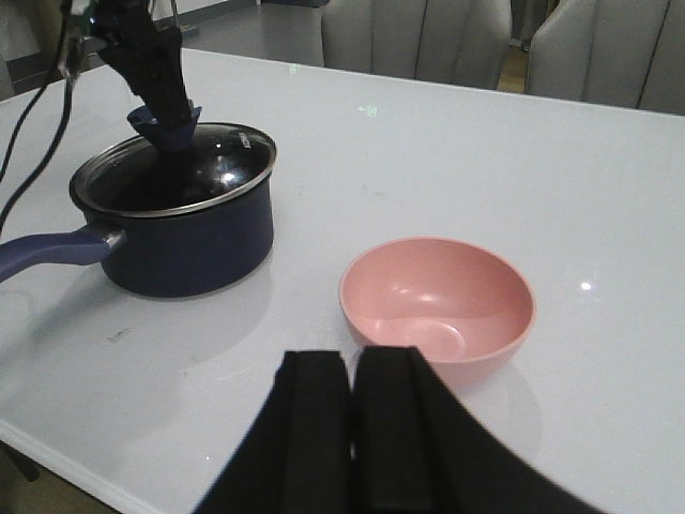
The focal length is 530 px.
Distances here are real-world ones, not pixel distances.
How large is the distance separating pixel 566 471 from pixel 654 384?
107mm

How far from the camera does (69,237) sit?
0.383 meters

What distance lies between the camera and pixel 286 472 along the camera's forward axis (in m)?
0.074

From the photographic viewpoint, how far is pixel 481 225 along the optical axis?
545 mm

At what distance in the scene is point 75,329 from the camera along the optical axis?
16.95 inches

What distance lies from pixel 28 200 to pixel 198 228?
30.7cm

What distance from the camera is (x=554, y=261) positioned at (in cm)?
49.1

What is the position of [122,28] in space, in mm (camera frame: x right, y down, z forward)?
(-146, -146, 358)

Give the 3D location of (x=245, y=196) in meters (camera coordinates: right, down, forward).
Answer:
(-0.076, -0.039, 0.428)

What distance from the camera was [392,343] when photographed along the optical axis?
1.295 ft

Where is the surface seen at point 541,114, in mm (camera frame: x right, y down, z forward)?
(300, -194, 789)

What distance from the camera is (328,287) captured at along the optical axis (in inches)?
18.35

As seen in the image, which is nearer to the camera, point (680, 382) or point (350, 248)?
point (680, 382)

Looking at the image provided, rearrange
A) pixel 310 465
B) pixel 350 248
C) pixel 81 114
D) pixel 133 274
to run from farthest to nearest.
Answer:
pixel 81 114, pixel 350 248, pixel 133 274, pixel 310 465

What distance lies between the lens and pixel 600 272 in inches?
18.82

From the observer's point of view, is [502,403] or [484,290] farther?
[484,290]

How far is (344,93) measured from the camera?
2.898ft

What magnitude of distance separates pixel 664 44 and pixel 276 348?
1.092m

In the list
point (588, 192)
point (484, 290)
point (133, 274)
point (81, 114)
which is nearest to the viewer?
point (484, 290)

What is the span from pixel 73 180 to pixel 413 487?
0.444m

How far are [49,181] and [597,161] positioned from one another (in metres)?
0.671

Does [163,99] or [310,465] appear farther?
[163,99]
